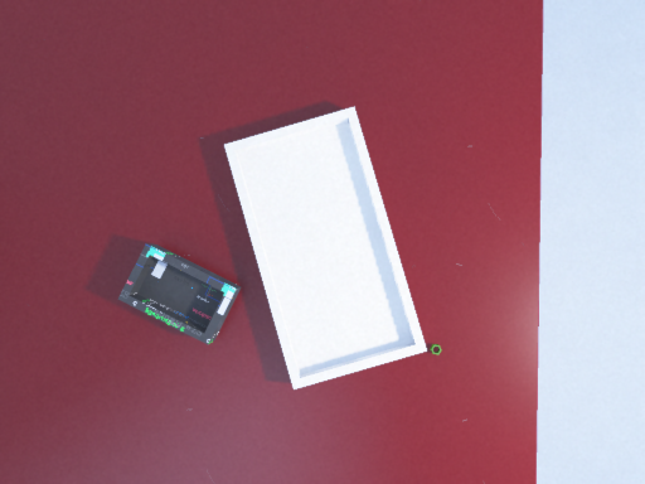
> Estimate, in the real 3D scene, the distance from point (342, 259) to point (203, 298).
14.9 centimeters
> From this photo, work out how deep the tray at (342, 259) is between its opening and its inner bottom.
1.3 centimeters
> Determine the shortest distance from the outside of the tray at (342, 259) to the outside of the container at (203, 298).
2.7 centimeters
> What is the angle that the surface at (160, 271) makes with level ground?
0°
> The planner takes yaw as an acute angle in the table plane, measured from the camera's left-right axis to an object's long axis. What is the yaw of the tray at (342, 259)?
74°
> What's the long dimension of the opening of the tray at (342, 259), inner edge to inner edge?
23.8 centimeters
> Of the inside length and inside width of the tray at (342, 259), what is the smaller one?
12.0 centimeters
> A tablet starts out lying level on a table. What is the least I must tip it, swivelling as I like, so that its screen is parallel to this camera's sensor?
2°
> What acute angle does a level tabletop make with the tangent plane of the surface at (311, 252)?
0°
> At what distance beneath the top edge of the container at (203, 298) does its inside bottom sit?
1.9 centimeters
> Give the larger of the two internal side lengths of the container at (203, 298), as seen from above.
8.4 centimeters
